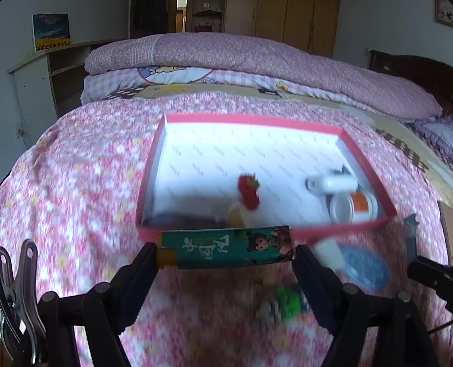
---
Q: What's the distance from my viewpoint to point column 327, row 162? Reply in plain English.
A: 10.8 inches or so.
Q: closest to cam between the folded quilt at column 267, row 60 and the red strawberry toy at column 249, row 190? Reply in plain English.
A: The closer one is the red strawberry toy.
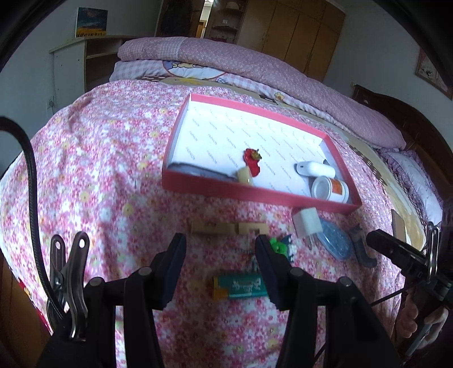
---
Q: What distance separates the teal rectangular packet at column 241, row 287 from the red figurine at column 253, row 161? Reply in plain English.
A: Best guess: 5.8 inches.
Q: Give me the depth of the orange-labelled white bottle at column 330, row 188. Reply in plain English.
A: About 7.3 inches.
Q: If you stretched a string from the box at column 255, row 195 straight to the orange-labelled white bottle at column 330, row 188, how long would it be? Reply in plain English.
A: Roughly 4.0 inches.
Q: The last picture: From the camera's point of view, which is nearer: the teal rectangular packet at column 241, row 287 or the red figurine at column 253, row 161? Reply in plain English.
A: The teal rectangular packet is nearer.
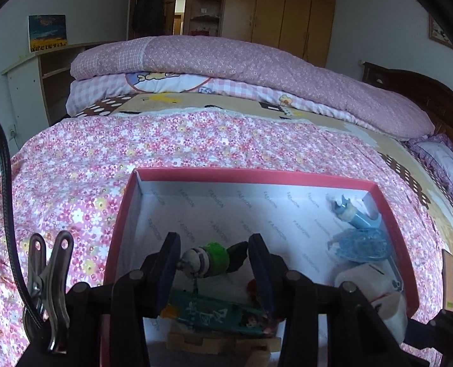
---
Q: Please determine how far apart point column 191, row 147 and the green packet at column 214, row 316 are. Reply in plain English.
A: It's about 8.9 inches.
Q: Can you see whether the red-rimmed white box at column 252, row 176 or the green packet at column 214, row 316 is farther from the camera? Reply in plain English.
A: The red-rimmed white box is further.
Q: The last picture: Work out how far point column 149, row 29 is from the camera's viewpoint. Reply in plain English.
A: 80.3 inches, roughly.
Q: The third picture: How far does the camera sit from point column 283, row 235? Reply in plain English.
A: The depth is 6.5 inches.
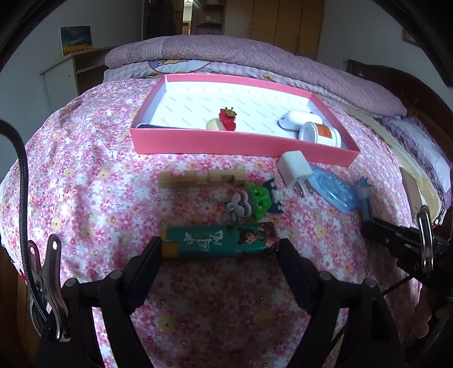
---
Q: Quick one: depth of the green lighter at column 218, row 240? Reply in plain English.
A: Roughly 4.2 inches from the viewpoint.
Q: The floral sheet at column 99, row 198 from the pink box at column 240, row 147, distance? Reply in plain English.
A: 5.7 inches or so.
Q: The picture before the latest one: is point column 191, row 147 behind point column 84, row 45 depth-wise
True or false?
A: false
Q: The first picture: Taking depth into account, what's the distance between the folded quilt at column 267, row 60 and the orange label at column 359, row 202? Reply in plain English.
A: Around 26.4 inches.
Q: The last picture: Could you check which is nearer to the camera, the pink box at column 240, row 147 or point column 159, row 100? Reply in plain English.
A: It's the pink box at column 240, row 147.
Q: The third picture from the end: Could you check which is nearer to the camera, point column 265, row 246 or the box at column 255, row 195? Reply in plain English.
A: Point column 265, row 246 is nearer.
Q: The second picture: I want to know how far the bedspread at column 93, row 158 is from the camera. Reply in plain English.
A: About 6.9 inches.
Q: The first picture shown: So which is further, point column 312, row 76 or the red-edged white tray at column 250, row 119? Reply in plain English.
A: Looks like point column 312, row 76.
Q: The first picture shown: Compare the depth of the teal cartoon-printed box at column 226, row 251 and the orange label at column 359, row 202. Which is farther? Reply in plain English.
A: The orange label, it's more distant.
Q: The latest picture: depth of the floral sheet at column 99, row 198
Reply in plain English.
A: That's 5.2 inches.
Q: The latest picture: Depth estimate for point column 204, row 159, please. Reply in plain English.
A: It's roughly 6.8 inches from the lens.
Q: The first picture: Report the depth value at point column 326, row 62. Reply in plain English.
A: About 28.0 inches.
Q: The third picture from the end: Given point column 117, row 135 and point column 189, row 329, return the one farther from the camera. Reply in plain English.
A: Point column 117, row 135 is further away.
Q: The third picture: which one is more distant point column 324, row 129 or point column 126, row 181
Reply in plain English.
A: It's point column 324, row 129.
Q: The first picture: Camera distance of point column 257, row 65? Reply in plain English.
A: The camera is 25.6 inches from point column 257, row 65.
